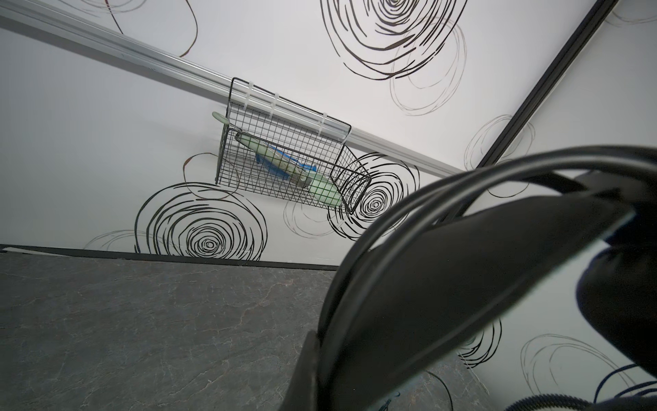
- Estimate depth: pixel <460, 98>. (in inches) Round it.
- I'd estimate 24 in.
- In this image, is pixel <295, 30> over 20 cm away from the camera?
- yes
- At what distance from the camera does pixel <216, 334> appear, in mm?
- Around 479 mm.
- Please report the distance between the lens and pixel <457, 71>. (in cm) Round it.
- 57 cm from the camera.
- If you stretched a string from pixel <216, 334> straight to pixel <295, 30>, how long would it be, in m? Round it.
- My estimate is 0.59 m.
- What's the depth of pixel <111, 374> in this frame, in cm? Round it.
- Approximately 37 cm.
